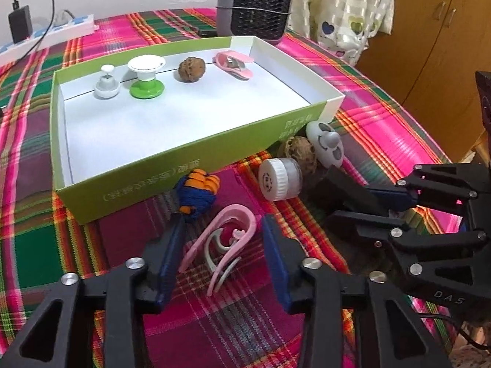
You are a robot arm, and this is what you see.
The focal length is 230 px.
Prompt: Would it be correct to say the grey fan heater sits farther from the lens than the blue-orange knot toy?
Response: yes

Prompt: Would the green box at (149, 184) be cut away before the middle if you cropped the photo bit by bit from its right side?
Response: no

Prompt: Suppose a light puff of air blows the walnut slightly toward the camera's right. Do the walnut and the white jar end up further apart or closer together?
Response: closer together

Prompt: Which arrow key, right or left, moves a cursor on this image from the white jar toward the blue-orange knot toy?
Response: left

